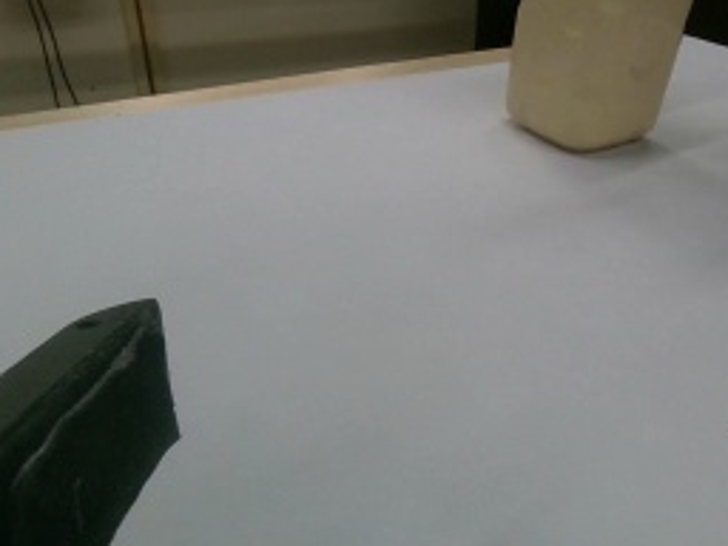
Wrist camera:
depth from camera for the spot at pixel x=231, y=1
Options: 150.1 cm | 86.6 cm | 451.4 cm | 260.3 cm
150.1 cm
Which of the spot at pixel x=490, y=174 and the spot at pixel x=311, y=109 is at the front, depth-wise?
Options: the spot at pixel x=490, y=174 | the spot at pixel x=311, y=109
the spot at pixel x=490, y=174
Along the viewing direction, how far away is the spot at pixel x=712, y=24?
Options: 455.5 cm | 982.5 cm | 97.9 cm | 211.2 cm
97.9 cm
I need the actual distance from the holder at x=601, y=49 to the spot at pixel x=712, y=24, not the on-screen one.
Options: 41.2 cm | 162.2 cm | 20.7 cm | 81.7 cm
81.7 cm
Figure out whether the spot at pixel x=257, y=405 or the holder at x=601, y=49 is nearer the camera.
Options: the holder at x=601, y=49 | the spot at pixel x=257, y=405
the spot at pixel x=257, y=405
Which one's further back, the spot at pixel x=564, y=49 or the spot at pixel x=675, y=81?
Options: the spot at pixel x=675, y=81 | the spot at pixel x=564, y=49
the spot at pixel x=675, y=81
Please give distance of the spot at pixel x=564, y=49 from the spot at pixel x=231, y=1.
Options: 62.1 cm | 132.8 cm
132.8 cm
